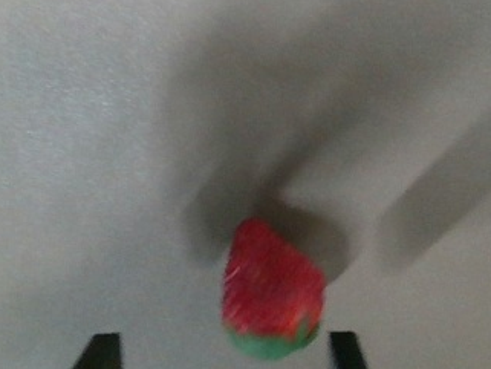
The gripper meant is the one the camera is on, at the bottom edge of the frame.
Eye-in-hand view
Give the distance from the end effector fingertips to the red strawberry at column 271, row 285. It measures 2.4 cm.
